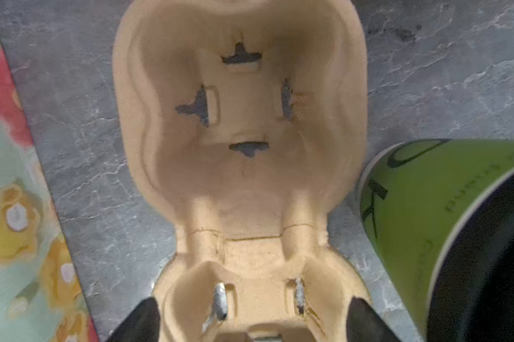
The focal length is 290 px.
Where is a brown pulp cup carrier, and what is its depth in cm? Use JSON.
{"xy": [240, 51], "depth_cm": 15.4}
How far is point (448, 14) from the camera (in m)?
0.157
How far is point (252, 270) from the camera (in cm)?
13.7
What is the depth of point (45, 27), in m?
0.167
